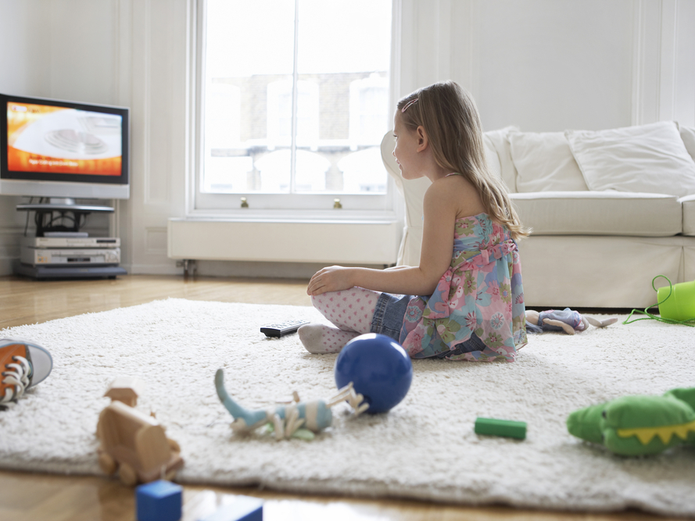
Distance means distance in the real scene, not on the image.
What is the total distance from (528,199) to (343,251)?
4.70 feet

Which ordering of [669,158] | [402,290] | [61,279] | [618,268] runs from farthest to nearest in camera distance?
[61,279] → [669,158] → [618,268] → [402,290]

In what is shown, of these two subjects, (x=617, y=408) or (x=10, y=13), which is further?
(x=10, y=13)

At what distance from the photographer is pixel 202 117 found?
3745mm

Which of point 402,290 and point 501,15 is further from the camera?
point 501,15

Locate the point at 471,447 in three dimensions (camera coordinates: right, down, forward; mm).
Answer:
(152, 229, 675)

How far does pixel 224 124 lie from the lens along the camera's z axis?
3.76 meters

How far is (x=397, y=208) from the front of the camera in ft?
11.4

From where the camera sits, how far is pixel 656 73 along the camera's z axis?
10.3 ft

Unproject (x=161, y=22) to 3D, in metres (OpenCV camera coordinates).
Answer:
(-1.23, -1.57, 3.66)

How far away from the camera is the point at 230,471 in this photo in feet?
2.01

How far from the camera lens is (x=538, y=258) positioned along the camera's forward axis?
6.76 ft

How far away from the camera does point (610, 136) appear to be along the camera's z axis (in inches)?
100

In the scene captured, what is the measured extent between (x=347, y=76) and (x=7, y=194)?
7.05ft

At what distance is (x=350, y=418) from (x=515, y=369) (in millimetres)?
460

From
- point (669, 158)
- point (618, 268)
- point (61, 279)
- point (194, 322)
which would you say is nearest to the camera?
point (194, 322)

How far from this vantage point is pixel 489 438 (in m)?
0.70

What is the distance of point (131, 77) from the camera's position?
3.71 m

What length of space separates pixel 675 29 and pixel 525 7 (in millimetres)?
842

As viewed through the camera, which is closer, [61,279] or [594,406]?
[594,406]

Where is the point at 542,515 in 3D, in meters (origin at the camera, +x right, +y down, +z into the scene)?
(0.19, 0.25, 0.54)

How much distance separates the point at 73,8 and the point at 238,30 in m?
1.14

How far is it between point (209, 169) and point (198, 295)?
1568 millimetres
